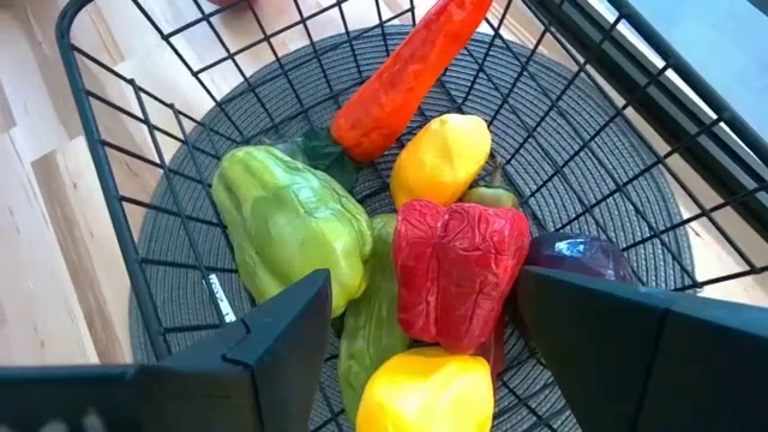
Does the green pepper seen at (x=297, y=221) sit sideways between the red pepper seen at (x=460, y=247) and the image's left edge?
A) no
B) yes
Answer:
B) yes
Which would survive longer if the image were gradually cropped from the left: the red pepper seen at (x=460, y=247) or the green pepper seen at (x=297, y=221)?
A) the green pepper
B) the red pepper
Answer:
B) the red pepper
